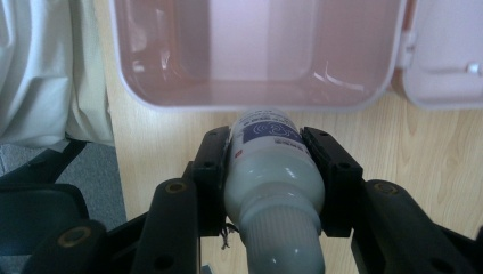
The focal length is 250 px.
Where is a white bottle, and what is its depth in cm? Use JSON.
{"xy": [273, 186], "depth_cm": 7.0}
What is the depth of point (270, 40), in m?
0.252
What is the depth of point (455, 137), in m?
0.295
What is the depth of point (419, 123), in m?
0.288
